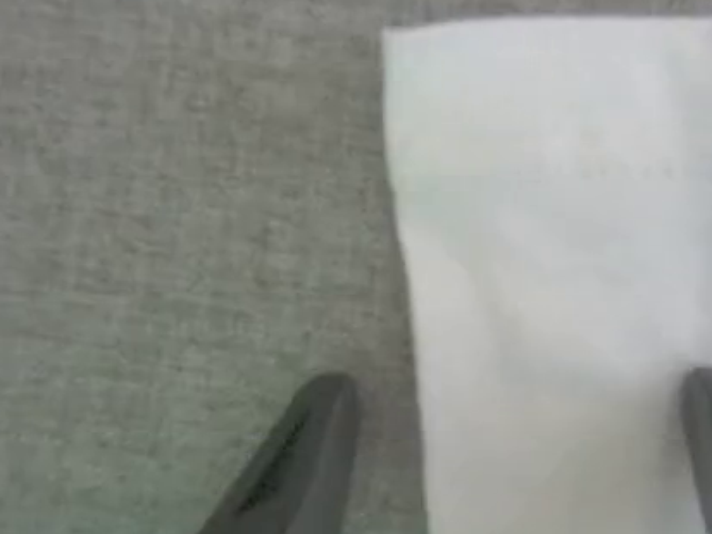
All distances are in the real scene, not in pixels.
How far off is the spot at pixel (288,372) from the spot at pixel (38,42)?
Straight line: 53 mm.

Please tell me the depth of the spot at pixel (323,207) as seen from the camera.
It's roughly 110 mm from the lens.

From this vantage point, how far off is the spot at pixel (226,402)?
That's 109 mm.

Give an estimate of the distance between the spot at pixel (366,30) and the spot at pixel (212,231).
They're about 33 mm apart.

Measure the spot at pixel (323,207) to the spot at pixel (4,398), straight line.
approx 47 mm

